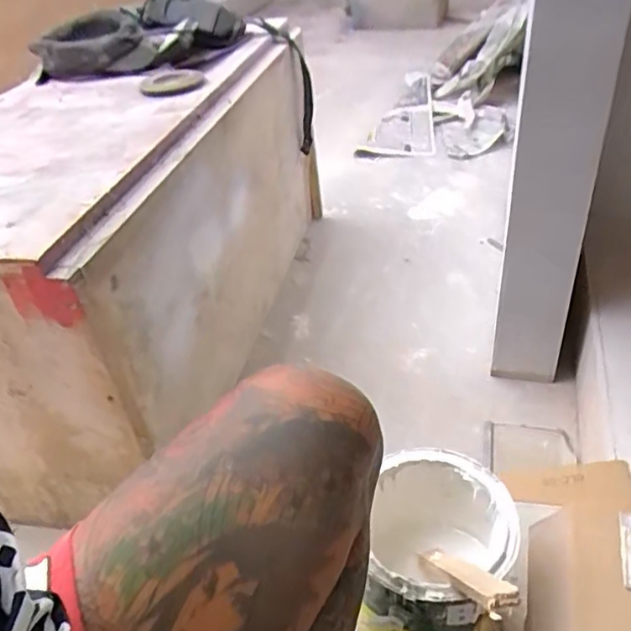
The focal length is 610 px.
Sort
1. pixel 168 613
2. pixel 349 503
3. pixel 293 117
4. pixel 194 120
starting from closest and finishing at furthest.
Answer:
pixel 168 613, pixel 349 503, pixel 194 120, pixel 293 117

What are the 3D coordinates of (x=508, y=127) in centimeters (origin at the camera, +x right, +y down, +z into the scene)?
(56.0, -54.2, 176.7)

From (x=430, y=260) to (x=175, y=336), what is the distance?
774 millimetres

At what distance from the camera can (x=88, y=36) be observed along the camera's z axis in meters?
1.038

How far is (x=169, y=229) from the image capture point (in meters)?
0.777

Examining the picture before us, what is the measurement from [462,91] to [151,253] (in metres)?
1.510

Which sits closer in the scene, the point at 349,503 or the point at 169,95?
the point at 349,503

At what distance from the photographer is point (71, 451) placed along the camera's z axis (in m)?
0.732

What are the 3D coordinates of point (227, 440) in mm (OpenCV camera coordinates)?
(-57, 81, 399)

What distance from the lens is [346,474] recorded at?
40.4 cm

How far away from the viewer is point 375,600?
57.3cm

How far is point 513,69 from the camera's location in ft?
7.197

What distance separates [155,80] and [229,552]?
794mm

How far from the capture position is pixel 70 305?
0.581 meters

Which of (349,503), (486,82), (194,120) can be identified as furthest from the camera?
(486,82)

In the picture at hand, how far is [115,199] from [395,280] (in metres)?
0.789

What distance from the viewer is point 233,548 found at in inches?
14.51

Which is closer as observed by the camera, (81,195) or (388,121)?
(81,195)

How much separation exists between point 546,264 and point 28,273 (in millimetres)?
789

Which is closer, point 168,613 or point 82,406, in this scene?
point 168,613

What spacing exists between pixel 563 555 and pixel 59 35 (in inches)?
42.51

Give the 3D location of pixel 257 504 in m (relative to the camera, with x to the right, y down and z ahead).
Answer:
(-0.036, 0.118, 0.381)

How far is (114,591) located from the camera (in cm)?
35.6
